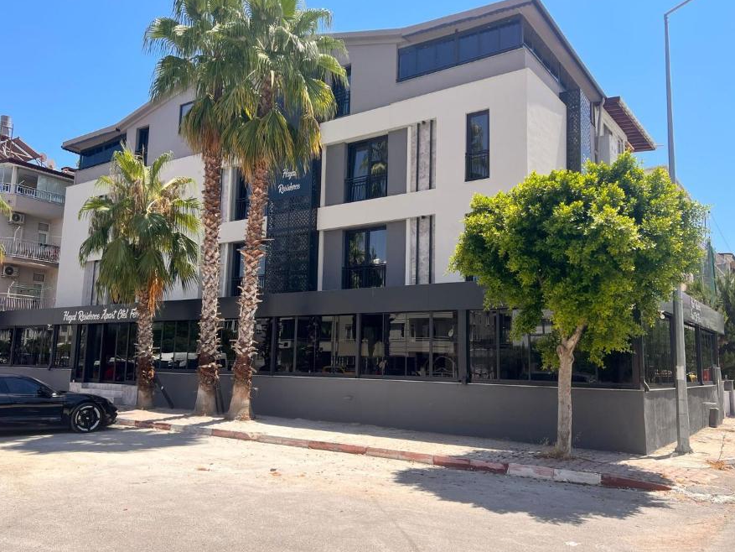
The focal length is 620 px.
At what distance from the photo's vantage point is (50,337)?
2663 cm

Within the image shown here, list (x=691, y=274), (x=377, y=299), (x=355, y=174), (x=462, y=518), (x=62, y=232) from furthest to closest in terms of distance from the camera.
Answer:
1. (x=62, y=232)
2. (x=355, y=174)
3. (x=377, y=299)
4. (x=691, y=274)
5. (x=462, y=518)

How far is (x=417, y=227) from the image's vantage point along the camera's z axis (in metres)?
18.0

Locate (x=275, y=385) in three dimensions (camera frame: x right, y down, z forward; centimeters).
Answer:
(-279, 330, 1880)

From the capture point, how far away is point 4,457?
428 inches

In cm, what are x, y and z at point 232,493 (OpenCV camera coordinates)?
(-183, 295, 844)

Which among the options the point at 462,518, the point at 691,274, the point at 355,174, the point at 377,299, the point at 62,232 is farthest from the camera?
the point at 62,232

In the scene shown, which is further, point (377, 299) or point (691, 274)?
point (377, 299)

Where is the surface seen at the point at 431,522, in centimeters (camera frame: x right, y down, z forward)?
(74, 286, 725)

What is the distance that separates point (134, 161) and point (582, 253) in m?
14.9

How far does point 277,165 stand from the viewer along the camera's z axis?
1756 centimetres

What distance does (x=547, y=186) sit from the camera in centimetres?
1112

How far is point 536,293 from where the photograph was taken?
1142 centimetres

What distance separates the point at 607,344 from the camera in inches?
443

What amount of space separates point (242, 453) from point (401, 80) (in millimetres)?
12323

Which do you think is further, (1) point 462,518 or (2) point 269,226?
(2) point 269,226

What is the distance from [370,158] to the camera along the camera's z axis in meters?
19.7

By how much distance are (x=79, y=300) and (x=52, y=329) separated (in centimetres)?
160

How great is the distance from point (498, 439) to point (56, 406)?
10.2 metres

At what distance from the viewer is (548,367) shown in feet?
40.3

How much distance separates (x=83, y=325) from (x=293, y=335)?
449 inches

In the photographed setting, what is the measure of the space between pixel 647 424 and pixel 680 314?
2.53 meters

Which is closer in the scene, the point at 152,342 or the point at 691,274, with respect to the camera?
the point at 691,274
